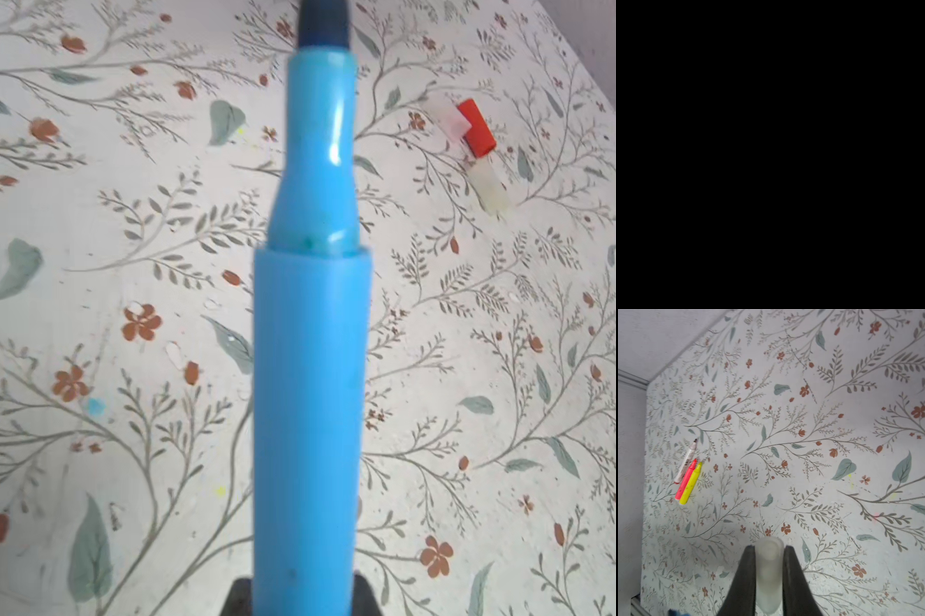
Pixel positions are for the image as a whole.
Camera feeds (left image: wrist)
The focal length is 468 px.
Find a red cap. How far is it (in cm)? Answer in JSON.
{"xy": [476, 126], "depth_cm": 34.2}
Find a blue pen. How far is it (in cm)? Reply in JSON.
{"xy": [306, 392], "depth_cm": 5.8}
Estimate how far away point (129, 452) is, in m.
0.181
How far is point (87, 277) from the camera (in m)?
0.197
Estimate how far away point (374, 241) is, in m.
0.276
